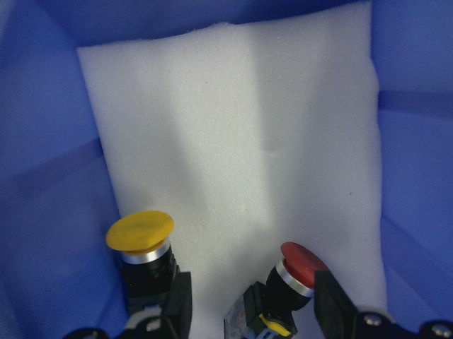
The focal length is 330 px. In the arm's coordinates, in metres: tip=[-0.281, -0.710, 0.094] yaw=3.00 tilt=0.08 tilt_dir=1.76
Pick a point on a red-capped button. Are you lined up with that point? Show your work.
Red-capped button: at (301, 263)
Where the gripper would land: (243, 236)
Gap right in the picture ≈ 0.034 m
Gap up in the picture ≈ -0.007 m
Picture right, in the arm's axes = (cos(yaw), sin(yaw)) = (cos(3.00), sin(3.00)) = (-0.990, 0.141)
Picture up, in the arm's axes = (-sin(yaw), cos(yaw)) = (-0.141, -0.990)
Move = gap right · picture right + gap up · picture up = 0.034 · (-0.990, 0.141) + (-0.007) · (-0.141, -0.990) = (-0.033, 0.012) m
Goal = tip + move = (-0.281, -0.710) + (-0.033, 0.012) = (-0.314, -0.698) m
Distance to move = √((-0.033)² + 0.012²) = 0.035 m
Lined up (within 0.02 m)? 0.035 ≥ 0.02, so no
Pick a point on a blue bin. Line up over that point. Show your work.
Blue bin: at (60, 287)
Where the gripper would land: (243, 236)
Gap right in the picture ≈ -0.084 m
Gap up in the picture ≈ 0.012 m, ignoring height (the point only appears below the landing spot because of the viewpoint)
Picture right, in the arm's axes = (cos(yaw), sin(yaw)) = (cos(3.00), sin(3.00)) = (-0.990, 0.141)
Picture up, in the arm's axes = (-sin(yaw), cos(yaw)) = (-0.141, -0.990)
Move = gap right · picture right + gap up · picture up = -0.084 · (-0.990, 0.141) + 0.012 · (-0.141, -0.990) = (0.081, -0.024) m
Goal = tip + move = (-0.281, -0.710) + (0.081, -0.024) = (-0.200, -0.734) m
Distance to move = √(0.081² + (-0.024)²) = 0.084 m
Lined up to begin with (within 0.02 m)? 0.084 ≥ 0.02, so no
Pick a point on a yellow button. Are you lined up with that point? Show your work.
Yellow button: at (137, 232)
Where the gripper would land: (243, 236)
Gap right in the picture ≈ -0.061 m
Gap up in the picture ≈ 0.019 m
Picture right, in the arm's axes = (cos(yaw), sin(yaw)) = (cos(3.00), sin(3.00)) = (-0.990, 0.141)
Picture up, in the arm's axes = (-sin(yaw), cos(yaw)) = (-0.141, -0.990)
Move = gap right · picture right + gap up · picture up = -0.061 · (-0.990, 0.141) + 0.019 · (-0.141, -0.990) = (0.058, -0.027) m
Goal = tip + move = (-0.281, -0.710) + (0.058, -0.027) = (-0.223, -0.737) m
Distance to move = √(0.058² + (-0.027)²) = 0.064 m
Lined up (within 0.02 m)? 0.064 ≥ 0.02, so no
